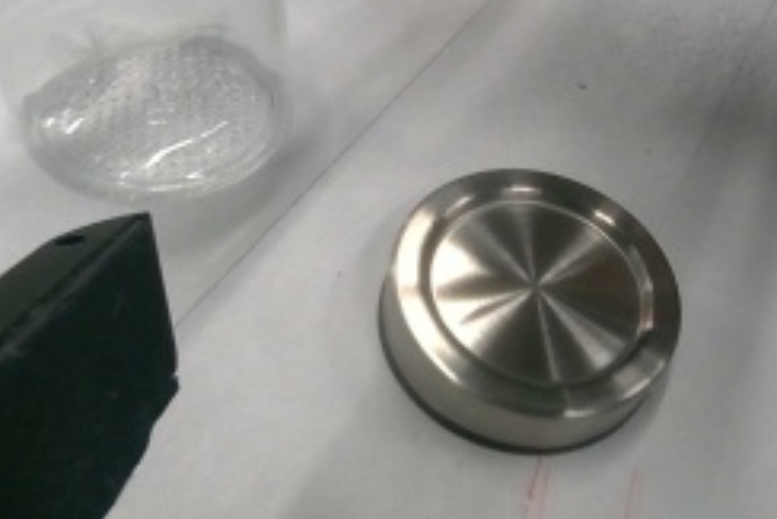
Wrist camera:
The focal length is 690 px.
Measured across, the lid comes to 6.9 cm.
